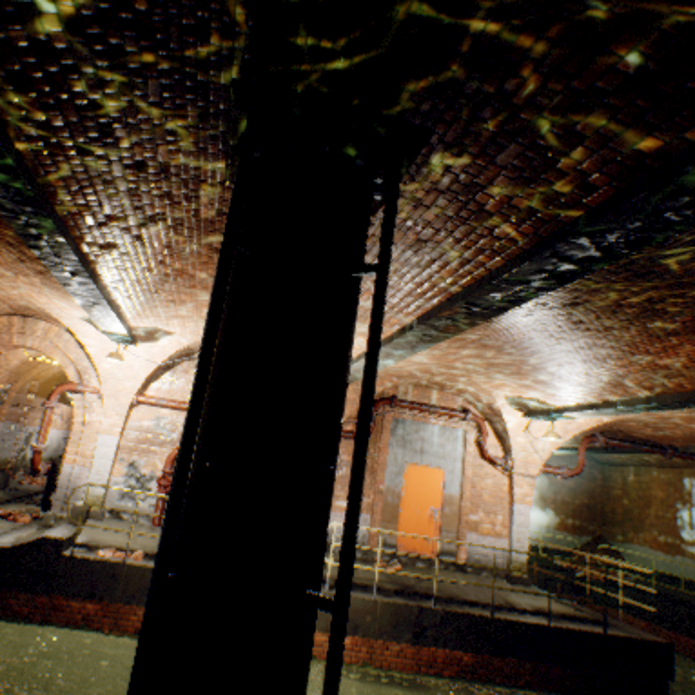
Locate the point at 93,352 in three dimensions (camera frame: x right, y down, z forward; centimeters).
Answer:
(-596, 7, 1312)

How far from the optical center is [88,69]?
3.61m

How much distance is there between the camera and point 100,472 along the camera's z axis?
13.3 m

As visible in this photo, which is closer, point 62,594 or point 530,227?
point 530,227

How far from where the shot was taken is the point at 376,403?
15.2m

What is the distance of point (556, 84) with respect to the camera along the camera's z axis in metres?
3.36

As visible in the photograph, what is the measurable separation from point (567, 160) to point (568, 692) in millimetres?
12503

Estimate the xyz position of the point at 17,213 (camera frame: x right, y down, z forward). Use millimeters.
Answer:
(-3398, -1395, 5562)

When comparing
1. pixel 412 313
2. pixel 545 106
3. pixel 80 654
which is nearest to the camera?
pixel 545 106

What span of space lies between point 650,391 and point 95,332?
36.7 ft

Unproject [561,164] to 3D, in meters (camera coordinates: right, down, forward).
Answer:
(1.45, -1.28, 4.02)

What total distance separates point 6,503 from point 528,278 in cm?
1771

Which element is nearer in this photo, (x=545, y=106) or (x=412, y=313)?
(x=545, y=106)

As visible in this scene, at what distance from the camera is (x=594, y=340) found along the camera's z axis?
29.8 feet

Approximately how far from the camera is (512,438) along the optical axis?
15.4 meters

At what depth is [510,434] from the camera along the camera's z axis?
15359mm

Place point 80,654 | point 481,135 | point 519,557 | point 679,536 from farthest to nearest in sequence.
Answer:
point 679,536, point 519,557, point 80,654, point 481,135

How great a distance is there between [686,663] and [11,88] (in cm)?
2259

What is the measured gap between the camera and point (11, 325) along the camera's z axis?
13.4 m

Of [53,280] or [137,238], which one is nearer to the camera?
[137,238]

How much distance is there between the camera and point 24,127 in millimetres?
4195

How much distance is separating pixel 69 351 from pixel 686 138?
13468mm

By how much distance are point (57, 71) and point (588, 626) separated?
14547mm
